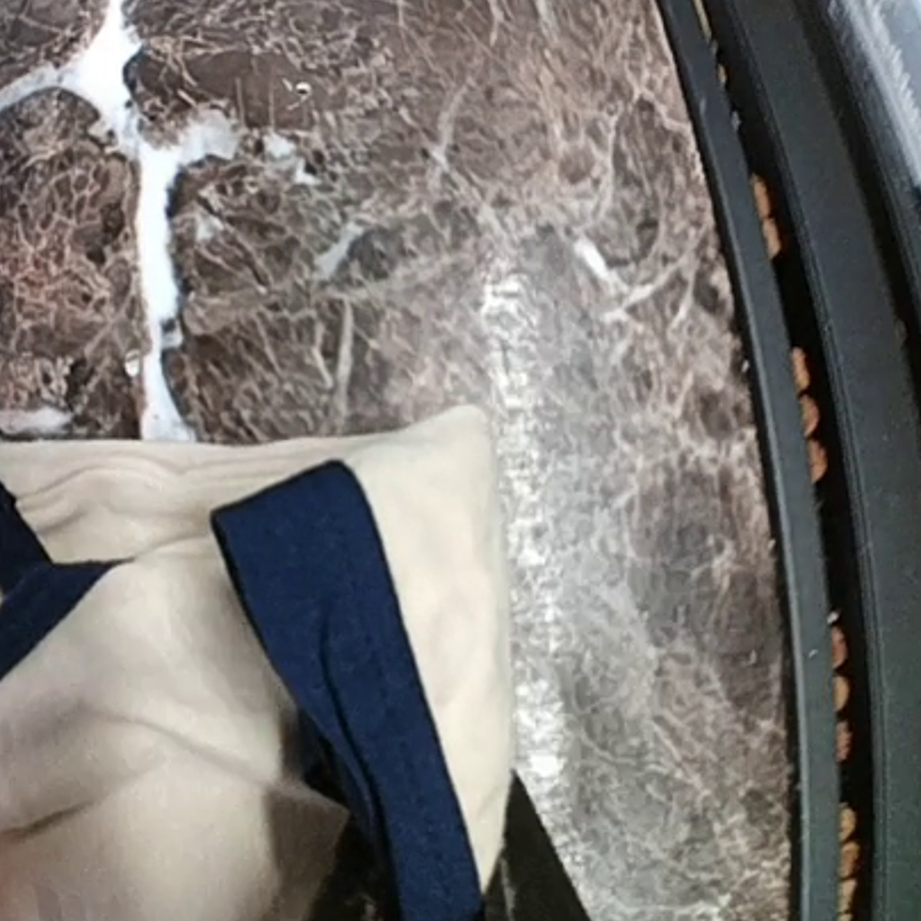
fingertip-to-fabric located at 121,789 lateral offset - left 3.9 centimeters
